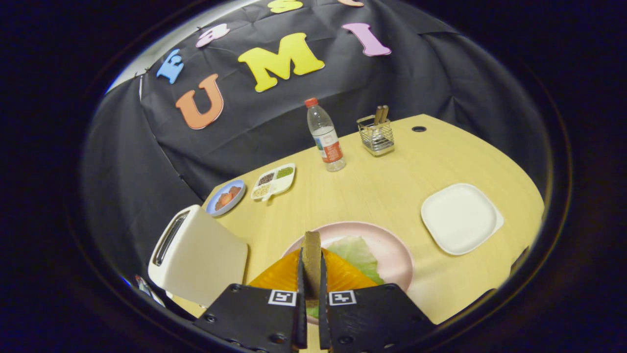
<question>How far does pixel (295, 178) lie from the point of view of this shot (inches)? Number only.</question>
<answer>20.3</answer>
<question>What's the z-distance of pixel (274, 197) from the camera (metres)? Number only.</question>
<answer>0.466</answer>
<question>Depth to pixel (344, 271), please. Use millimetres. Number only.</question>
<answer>97</answer>
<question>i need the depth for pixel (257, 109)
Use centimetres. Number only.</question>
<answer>65.2</answer>
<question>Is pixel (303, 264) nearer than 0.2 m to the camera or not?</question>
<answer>Yes.</answer>
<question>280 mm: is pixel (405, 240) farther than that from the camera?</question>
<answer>No.</answer>
